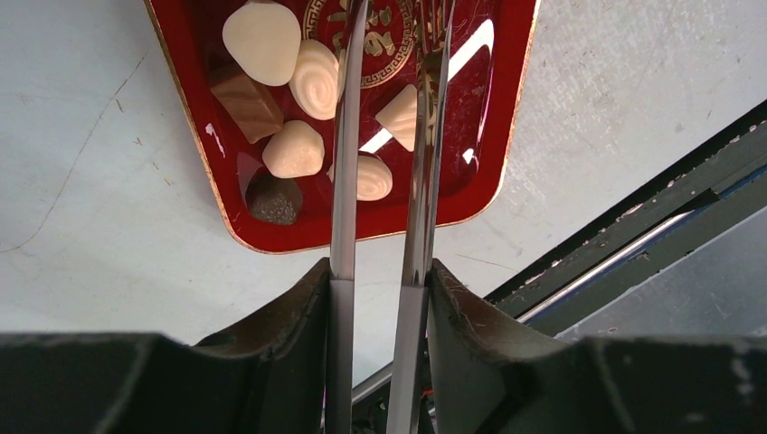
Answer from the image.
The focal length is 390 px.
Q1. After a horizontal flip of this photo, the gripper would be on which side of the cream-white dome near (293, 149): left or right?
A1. left

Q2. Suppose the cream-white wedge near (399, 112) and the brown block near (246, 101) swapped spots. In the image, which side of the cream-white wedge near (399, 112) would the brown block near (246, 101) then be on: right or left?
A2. right

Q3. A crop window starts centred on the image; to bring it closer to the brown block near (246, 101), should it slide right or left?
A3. left

